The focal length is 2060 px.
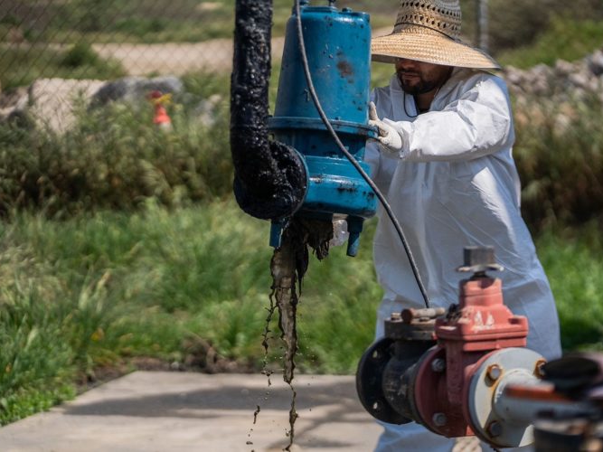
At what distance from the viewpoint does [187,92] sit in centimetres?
1421

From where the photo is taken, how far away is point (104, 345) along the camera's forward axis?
929 centimetres

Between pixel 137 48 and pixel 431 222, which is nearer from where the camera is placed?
pixel 431 222

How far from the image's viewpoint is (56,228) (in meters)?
11.1

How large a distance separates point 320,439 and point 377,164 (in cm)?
161

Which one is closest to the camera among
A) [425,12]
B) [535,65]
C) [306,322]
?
[425,12]

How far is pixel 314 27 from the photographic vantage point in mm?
4603

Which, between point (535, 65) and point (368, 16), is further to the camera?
point (535, 65)

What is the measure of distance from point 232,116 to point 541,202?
793 cm

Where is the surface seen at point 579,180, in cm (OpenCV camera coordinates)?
(160, -26, 1184)

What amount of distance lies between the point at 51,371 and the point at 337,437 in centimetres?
149

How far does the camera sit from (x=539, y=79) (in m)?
17.5

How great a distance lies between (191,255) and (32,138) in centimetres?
189

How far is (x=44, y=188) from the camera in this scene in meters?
11.9

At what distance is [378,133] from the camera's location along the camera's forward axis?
476 centimetres

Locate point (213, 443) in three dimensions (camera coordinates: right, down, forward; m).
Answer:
(-0.32, 0.79, 7.51)

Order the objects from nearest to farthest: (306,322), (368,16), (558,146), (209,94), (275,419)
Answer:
(368,16) → (275,419) → (306,322) → (558,146) → (209,94)

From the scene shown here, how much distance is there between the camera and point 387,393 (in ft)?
14.1

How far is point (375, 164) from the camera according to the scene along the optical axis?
6.33m

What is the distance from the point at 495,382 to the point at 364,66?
1081 mm

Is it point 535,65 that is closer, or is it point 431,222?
point 431,222

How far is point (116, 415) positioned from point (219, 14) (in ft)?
44.9

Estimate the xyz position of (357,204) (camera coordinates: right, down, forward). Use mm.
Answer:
(126, -48, 4619)
